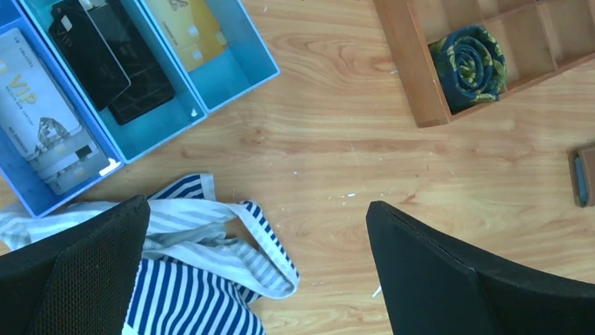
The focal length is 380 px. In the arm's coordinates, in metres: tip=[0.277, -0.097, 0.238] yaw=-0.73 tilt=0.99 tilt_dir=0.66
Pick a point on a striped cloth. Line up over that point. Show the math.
Striped cloth: pixel (189, 293)
Spot straight below the gripper: (203, 197)
Error right in the image ≈ -0.011 m
Error up in the image ≈ -0.078 m
Image right, in the arm's axes = (cos(yaw), sin(yaw)) = (cos(-0.73), sin(-0.73)) = (0.745, -0.667)
Image up, in the arm's axes = (-sin(yaw), cos(yaw)) = (0.667, 0.745)
Move = error right × image right + error up × image up = -0.011 × (0.745, -0.667) + (-0.078) × (0.667, 0.745) = (-0.060, -0.051) m
Goal = tip + move = (0.277, -0.097) + (-0.060, -0.051) = (0.217, -0.148) m
Length of the move = √((-0.060)² + (-0.051)²) = 0.079 m
Lined up before moving (within 0.02 m)? 0.079 ≥ 0.02, so no
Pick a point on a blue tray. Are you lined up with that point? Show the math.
Blue tray: pixel (237, 63)
Spot straight below the gripper: (203, 197)
Error right in the image ≈ 0.033 m
Error up in the image ≈ 0.134 m
Image right, in the arm's axes = (cos(yaw), sin(yaw)) = (cos(-0.73), sin(-0.73)) = (0.745, -0.667)
Image up, in the arm's axes = (-sin(yaw), cos(yaw)) = (0.667, 0.745)
Move = error right × image right + error up × image up = 0.033 × (0.745, -0.667) + 0.134 × (0.667, 0.745) = (0.114, 0.078) m
Goal = tip + move = (0.277, -0.097) + (0.114, 0.078) = (0.391, -0.019) m
Length of the move = √(0.114² + 0.078²) = 0.138 m
Lined up (within 0.02 m)? 0.138 ≥ 0.02, so no
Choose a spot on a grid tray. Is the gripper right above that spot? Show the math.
Grid tray: pixel (391, 42)
Spot straight below the gripper: (203, 197)
Error right in the image ≈ 0.212 m
Error up in the image ≈ 0.179 m
Image right, in the arm's axes = (cos(yaw), sin(yaw)) = (cos(-0.73), sin(-0.73)) = (0.745, -0.667)
Image up, in the arm's axes = (-sin(yaw), cos(yaw)) = (0.667, 0.745)
Move = error right × image right + error up × image up = 0.212 × (0.745, -0.667) + 0.179 × (0.667, 0.745) = (0.277, -0.008) m
Goal = tip + move = (0.277, -0.097) + (0.277, -0.008) = (0.554, -0.105) m
Length of the move = √(0.277² + (-0.008)²) = 0.277 m
Lined up (within 0.02 m)? 0.277 ≥ 0.02, so no
